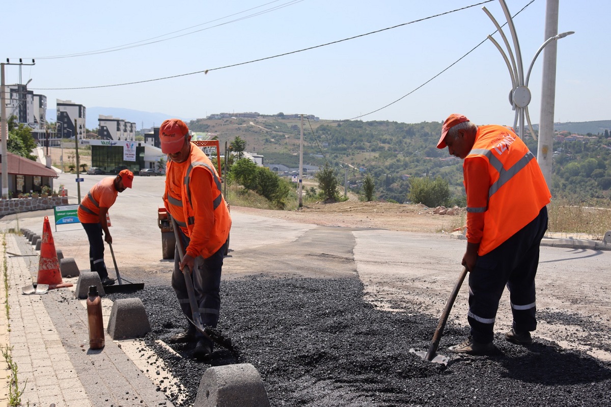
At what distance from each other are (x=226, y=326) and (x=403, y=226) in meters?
18.9

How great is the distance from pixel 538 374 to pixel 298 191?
37.7 meters

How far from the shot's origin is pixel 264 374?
4.04m

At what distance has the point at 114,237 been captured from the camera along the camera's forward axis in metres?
16.8

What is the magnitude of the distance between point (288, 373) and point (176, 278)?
1.41m

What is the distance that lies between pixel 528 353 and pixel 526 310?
370 millimetres

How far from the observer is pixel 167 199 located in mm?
4891

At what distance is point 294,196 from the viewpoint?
197 ft

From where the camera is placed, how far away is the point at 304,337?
190 inches

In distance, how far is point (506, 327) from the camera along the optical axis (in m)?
5.39

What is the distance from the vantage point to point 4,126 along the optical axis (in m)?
34.8

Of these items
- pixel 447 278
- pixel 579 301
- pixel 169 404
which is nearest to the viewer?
pixel 169 404

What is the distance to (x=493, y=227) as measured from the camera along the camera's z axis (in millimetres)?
4184

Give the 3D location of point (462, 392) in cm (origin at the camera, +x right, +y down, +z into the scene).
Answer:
(102, 123, 355)

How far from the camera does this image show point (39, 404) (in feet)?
11.9

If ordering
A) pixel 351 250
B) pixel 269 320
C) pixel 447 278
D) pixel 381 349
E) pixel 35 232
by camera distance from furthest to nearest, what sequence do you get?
pixel 35 232
pixel 351 250
pixel 447 278
pixel 269 320
pixel 381 349

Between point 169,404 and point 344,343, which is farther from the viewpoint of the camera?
point 344,343

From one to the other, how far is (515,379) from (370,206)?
107 ft

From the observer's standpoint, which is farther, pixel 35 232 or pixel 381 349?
pixel 35 232

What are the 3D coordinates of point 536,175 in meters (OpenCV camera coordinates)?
(1.84, -0.22, 4.34)

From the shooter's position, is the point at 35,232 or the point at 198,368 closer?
the point at 198,368

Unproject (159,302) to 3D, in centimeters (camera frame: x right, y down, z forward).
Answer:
(-177, 120, 662)

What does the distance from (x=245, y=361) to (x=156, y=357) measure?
84 cm
